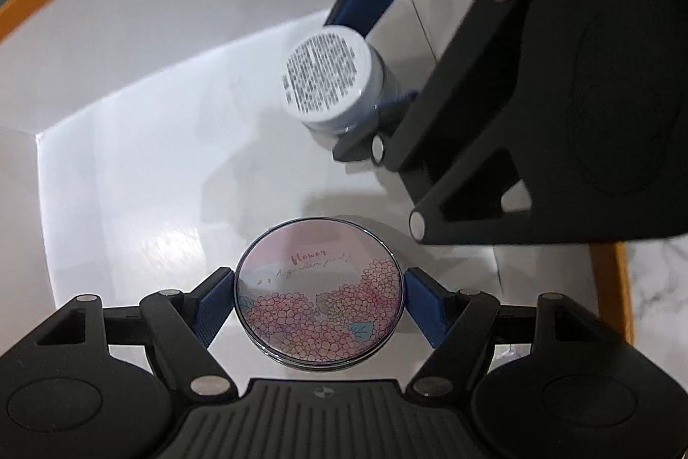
Before I do anything, I need to know how wide the round tin at column 317, row 285 is. Roughly is fine. Best guess: 6 centimetres.
Give the depth of the round tin at column 317, row 285 relative to the camera. Roughly is fine. Approximately 14 centimetres.
